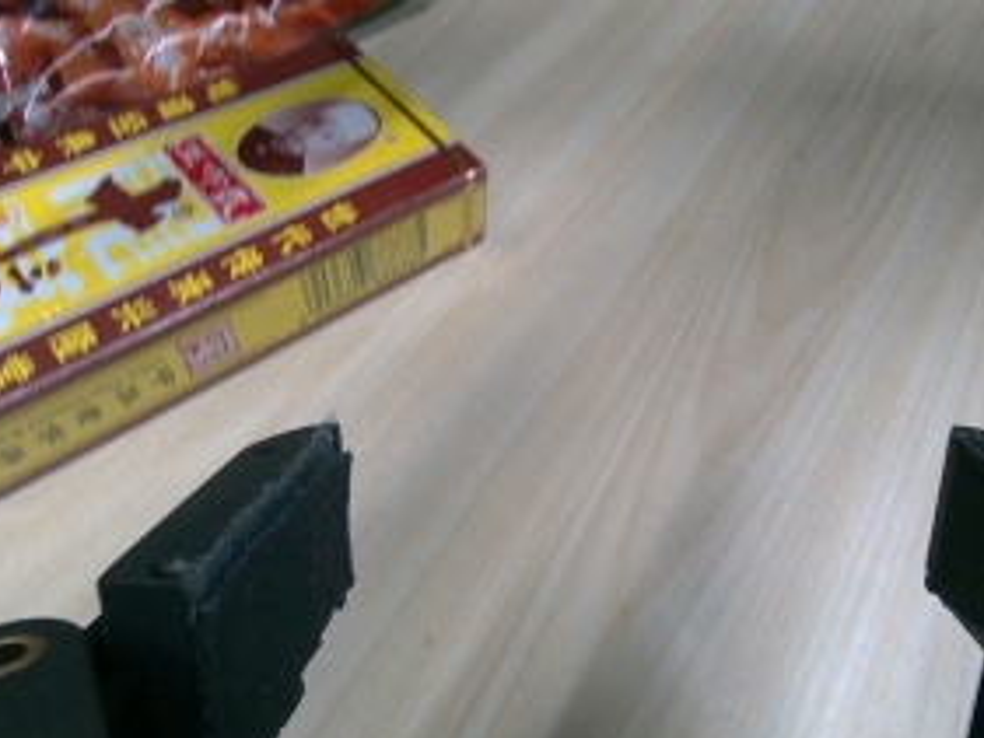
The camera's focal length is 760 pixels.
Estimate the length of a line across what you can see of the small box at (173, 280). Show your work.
Real size ≈ 6.1 cm
Endpoints: (91, 125), (221, 372)
Apparent size = √((221 − 91)² + (372 − 125)²) = 279 px
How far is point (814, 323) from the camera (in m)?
0.193
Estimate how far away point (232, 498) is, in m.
0.075
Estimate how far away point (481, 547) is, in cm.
15.1
